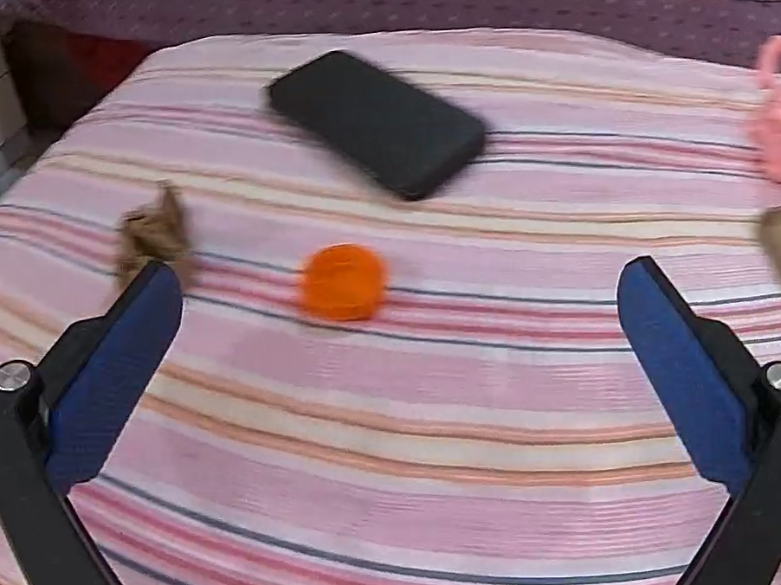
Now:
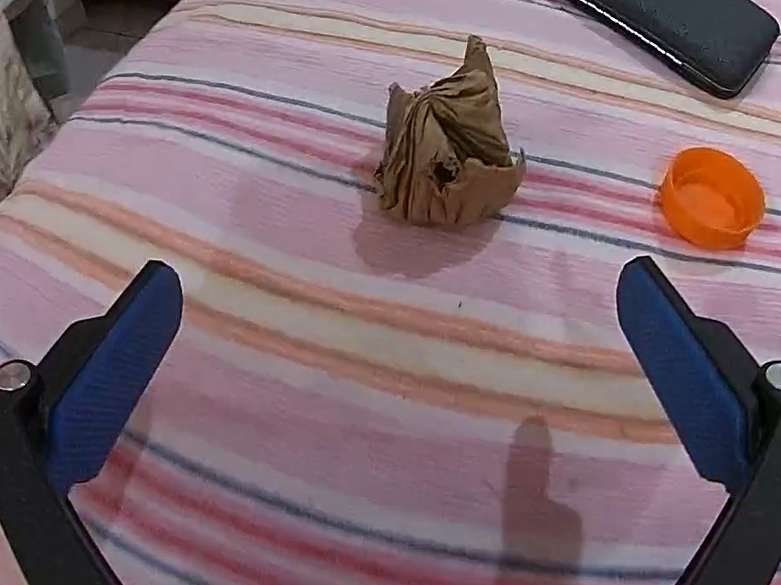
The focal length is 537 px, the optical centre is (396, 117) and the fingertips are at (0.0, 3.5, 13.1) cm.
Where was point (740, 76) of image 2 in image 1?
[427, 181]
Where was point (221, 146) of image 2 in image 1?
[47, 252]
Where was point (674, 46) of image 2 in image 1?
[368, 163]
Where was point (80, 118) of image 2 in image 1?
out of view
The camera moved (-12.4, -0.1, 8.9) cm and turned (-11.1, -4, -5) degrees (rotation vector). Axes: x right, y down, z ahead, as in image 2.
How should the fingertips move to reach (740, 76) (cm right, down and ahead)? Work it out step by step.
In image 1: (427, 181)
Lens distortion: too large to triangulate
Estimated depth ≈ 21.1 cm
Right of the camera ≈ 16.0 cm
Down from the camera ≈ -1.9 cm
From the fingertips = (right, down, depth) − fingertips = (16.0, -1.9, 21.1) − (0.0, 3.5, 13.1) = (16.0, -5.4, 8.0) cm
Between the fingers? no
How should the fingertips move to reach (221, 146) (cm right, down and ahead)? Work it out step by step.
In image 1: (47, 252)
Lens distortion: too large to triangulate
Estimated depth ≈ 18.8 cm
Right of the camera ≈ -6.4 cm
Down from the camera ≈ 1.1 cm
From the fingertips = (right, down, depth) − fingertips = (-6.4, 1.1, 18.8) − (0.0, 3.5, 13.1) = (-6.4, -2.4, 5.7) cm
Between the fingers? no
